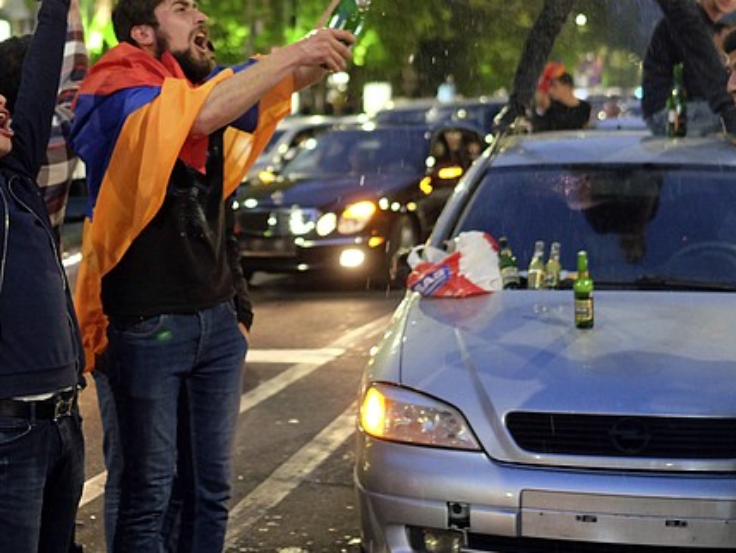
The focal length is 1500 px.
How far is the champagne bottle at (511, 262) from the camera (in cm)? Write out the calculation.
Endpoints: (505, 236), (513, 288)
True span ≈ 20.3 cm
Span in the image = √((513 − 505)² + (288 − 236)²) = 53 px
Depth = focal length × true span ÷ span in the image = 1500 × 20.3 ÷ 53 = 574.5 cm
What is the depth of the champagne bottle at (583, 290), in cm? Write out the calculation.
Endpoints: (581, 250), (584, 329)
True span ≈ 27.3 cm
Span in the image = √((584 − 581)² + (329 − 250)²) = 79 px
Depth = focal length × true span ÷ span in the image = 1500 × 27.3 ÷ 79 = 518.4 cm
